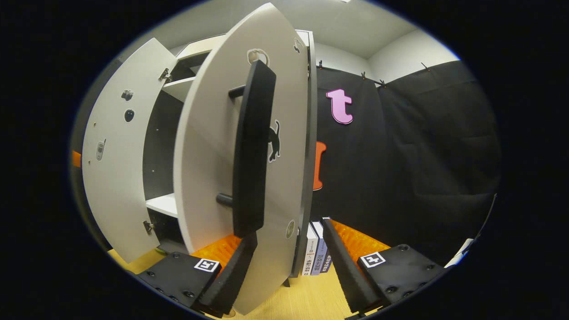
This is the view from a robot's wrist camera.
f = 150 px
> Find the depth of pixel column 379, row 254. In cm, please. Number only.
5.8
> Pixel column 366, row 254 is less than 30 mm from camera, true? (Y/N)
N.
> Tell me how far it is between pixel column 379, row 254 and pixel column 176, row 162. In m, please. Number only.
0.147
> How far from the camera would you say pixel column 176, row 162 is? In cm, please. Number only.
7.4
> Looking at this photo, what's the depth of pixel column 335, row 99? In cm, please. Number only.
85.7
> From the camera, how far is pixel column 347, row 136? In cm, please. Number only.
84.0
